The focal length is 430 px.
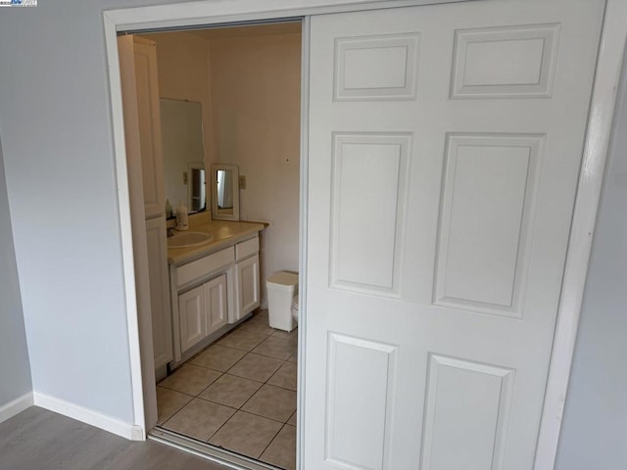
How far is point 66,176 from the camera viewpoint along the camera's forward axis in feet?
6.83

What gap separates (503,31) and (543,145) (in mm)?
360

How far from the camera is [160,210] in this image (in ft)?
8.27

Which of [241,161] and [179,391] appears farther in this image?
[241,161]

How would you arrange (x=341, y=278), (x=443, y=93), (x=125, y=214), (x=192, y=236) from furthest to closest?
(x=192, y=236)
(x=125, y=214)
(x=341, y=278)
(x=443, y=93)

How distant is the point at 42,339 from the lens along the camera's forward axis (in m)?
2.39

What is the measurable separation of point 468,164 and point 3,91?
7.36 feet

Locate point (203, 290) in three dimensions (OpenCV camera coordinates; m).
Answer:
(-0.77, 0.39, 2.98)

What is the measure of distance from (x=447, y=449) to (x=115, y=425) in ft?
5.58

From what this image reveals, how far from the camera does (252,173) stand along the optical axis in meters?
3.71

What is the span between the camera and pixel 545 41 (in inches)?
48.8

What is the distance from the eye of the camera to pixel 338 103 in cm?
151

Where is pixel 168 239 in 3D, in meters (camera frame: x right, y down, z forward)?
(-1.07, 0.03, 3.15)

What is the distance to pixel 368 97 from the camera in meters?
1.46

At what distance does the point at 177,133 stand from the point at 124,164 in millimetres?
1507

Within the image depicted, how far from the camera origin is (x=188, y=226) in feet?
11.3

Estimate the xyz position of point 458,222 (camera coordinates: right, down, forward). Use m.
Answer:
(0.49, -0.04, 1.43)

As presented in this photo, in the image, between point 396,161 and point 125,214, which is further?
point 125,214

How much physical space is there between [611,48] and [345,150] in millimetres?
819

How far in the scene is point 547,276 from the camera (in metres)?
1.35

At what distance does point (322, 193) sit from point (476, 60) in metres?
0.67

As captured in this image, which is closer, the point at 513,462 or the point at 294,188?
the point at 513,462

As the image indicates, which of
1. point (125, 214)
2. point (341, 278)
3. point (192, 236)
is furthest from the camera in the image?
point (192, 236)
